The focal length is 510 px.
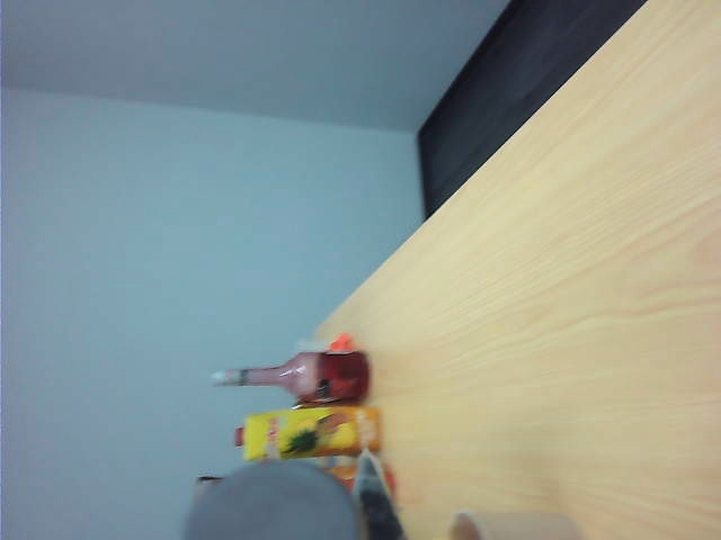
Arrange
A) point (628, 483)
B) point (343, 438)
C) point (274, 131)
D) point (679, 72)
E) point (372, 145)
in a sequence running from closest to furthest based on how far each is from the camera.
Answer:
1. point (679, 72)
2. point (628, 483)
3. point (343, 438)
4. point (274, 131)
5. point (372, 145)

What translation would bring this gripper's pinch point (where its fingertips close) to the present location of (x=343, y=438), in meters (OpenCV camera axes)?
(-0.032, 0.253, 0.781)

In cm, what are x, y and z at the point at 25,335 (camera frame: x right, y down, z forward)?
(-101.7, 20.1, 153.1)

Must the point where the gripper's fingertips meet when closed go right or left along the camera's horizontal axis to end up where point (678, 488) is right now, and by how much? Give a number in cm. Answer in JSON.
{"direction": "right", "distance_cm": 21.4}

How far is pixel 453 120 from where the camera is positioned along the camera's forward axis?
2.16 m

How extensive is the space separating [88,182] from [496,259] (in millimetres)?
1628

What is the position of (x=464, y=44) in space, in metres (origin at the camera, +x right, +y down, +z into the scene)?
(0.360, -0.827, 1.897)

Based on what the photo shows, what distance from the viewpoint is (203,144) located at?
194.9 centimetres

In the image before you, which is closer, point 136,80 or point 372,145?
point 136,80

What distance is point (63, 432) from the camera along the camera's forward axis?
1.49m

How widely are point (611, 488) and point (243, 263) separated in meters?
1.60

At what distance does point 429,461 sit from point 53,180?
1.60m

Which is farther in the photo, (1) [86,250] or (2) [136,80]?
(2) [136,80]

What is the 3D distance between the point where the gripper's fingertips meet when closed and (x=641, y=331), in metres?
0.34

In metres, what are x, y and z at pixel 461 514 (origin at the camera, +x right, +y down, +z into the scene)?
(0.079, 0.206, 0.430)

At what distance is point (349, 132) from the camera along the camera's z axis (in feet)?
7.34

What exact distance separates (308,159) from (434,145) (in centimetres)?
60.8

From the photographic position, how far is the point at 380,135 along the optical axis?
90.59 inches

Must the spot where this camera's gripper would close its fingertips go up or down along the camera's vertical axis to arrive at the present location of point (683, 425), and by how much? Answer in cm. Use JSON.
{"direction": "down", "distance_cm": 6.6}

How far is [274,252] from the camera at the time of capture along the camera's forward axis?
6.284ft

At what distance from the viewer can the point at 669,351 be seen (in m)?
0.35

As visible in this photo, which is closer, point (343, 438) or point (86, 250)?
point (343, 438)

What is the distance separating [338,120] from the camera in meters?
2.20

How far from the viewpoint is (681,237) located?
34.3 centimetres

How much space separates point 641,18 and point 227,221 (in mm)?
1666

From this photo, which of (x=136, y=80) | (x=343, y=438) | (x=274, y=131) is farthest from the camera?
(x=274, y=131)

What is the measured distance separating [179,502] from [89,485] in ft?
0.84
